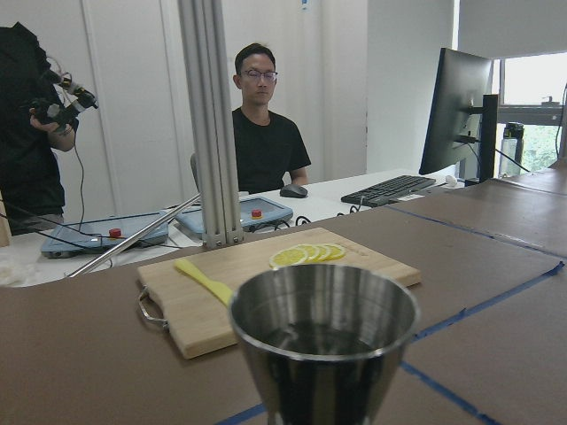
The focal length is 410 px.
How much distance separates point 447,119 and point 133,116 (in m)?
1.880

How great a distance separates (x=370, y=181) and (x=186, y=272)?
4.003 ft

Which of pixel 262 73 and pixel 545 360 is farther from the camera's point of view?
pixel 262 73

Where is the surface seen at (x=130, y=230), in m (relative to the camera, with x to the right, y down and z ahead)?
(-0.394, 0.041, 1.057)

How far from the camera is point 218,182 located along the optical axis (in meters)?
0.681

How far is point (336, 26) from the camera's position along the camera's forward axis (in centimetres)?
250.3

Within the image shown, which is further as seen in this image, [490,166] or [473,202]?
[490,166]

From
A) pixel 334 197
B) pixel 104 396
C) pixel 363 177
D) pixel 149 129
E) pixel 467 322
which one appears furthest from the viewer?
pixel 149 129

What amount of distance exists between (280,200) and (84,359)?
1.038 m

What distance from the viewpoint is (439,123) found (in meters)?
1.079

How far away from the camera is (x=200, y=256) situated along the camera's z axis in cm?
63.7

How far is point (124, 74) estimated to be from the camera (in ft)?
7.670

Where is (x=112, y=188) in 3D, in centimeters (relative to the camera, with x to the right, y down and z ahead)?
(-101.5, -15.7, 243.2)

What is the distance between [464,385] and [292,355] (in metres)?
0.339

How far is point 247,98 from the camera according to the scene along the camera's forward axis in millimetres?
1840

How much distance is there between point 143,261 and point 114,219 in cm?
56.9

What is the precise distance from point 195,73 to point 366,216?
1.485ft

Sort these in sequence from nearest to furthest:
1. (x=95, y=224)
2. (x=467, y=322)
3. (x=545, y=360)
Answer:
(x=545, y=360)
(x=467, y=322)
(x=95, y=224)

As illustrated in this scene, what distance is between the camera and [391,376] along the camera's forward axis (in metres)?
0.102

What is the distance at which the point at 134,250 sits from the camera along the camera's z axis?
3.293 ft

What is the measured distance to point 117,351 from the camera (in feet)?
1.427

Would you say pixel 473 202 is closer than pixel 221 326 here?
No

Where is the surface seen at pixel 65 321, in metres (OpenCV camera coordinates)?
(-0.265, 0.130, 0.498)
